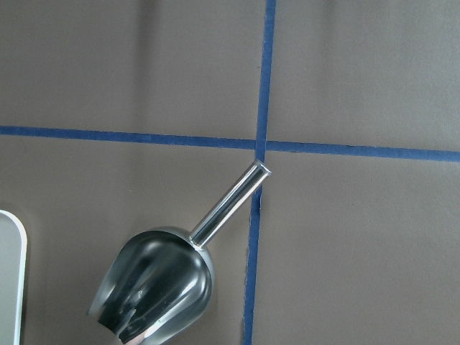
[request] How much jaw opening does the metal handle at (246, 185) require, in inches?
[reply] 0.6 inches
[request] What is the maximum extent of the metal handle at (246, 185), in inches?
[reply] 3.8 inches
